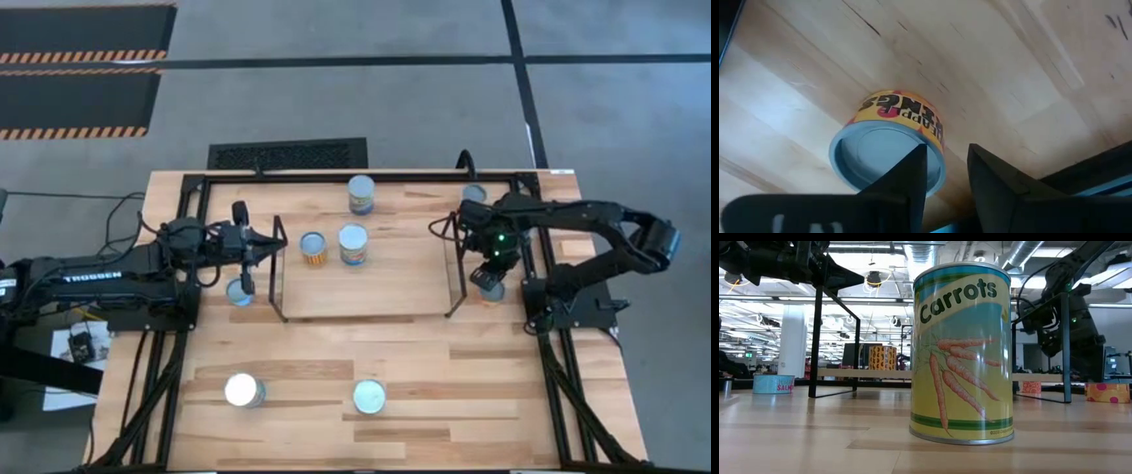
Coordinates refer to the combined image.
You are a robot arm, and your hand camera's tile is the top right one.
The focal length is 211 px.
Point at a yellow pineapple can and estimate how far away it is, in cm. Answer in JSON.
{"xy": [887, 145], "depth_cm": 12.0}
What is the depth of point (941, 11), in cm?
10.2
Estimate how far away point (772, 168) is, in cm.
18.0
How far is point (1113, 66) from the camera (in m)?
0.110
